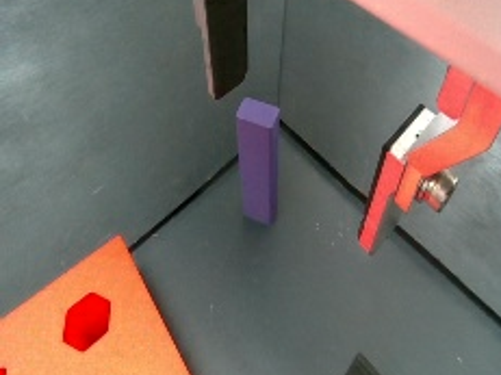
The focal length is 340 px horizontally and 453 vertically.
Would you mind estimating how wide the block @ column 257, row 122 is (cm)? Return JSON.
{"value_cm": 3.4}
